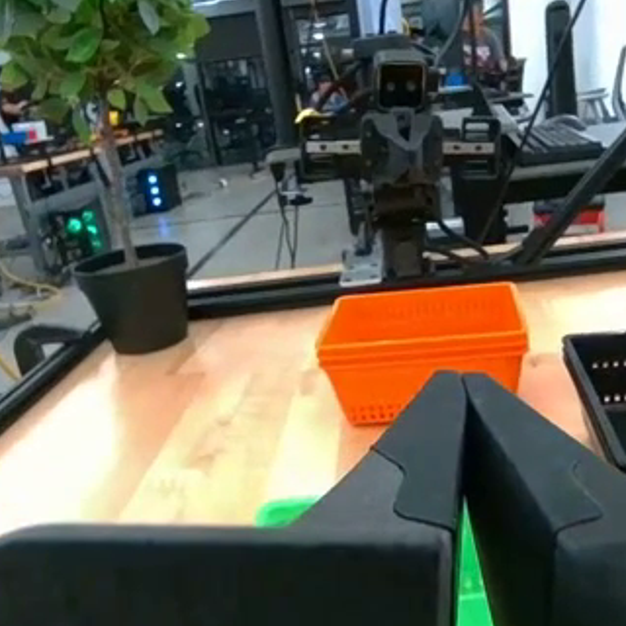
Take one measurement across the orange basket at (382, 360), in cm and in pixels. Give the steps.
Real size ≈ 14.9 cm
Edges: (320, 365), (526, 339)
Apparent size = √((526 − 320)² + (365 − 339)²) = 208 px
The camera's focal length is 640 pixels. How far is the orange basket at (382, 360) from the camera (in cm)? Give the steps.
Distance = focal length × real size ÷ apparent size = 640 × 14.9 ÷ 208 = 45.8 cm
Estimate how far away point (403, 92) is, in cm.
59.0
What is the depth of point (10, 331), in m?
3.726
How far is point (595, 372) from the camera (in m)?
0.439
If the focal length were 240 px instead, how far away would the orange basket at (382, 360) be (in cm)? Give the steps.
Distance = focal length × real size ÷ apparent size = 240 × 14.9 ÷ 208 = 17.2 cm
